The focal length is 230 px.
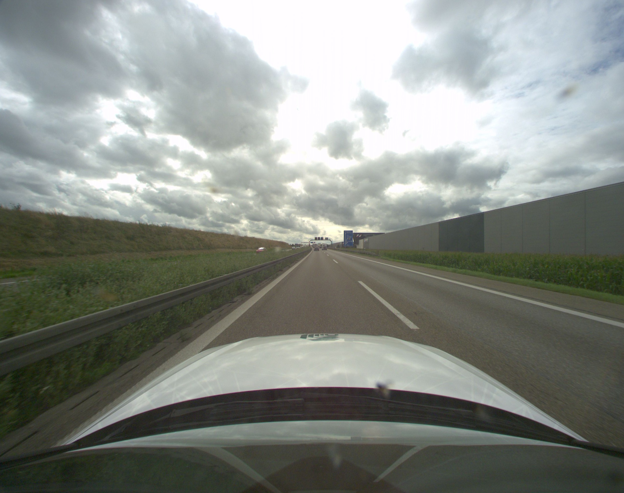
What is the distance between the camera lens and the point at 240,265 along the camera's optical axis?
876cm

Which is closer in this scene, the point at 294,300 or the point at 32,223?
the point at 294,300

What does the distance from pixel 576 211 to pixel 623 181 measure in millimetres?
9297

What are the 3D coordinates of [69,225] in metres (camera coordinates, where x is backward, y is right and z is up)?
(-24.93, -26.37, 2.04)

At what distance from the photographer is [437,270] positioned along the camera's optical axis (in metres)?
15.0

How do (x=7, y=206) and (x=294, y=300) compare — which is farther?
(x=7, y=206)

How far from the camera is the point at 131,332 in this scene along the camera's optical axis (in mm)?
3320

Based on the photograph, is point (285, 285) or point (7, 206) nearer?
point (285, 285)

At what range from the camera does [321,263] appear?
72.3 ft

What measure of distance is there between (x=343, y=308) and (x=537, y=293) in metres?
6.56

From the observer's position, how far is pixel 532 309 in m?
5.46

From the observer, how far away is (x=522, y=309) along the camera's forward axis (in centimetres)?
542

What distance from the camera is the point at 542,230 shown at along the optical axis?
195 feet

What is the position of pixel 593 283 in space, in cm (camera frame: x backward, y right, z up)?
(-1174, 1392, -192)

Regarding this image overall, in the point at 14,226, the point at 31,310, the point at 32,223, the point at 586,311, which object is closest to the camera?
the point at 31,310

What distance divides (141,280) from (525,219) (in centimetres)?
8573

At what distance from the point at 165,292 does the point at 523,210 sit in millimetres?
85721

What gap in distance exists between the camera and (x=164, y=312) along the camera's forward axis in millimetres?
4088

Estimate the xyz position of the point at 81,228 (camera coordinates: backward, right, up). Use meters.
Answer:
(-25.92, -26.03, 1.84)

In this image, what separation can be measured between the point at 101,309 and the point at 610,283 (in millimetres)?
18478

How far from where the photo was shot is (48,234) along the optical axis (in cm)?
2147

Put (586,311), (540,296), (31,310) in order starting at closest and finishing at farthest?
(31,310)
(586,311)
(540,296)

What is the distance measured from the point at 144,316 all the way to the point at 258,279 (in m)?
6.48
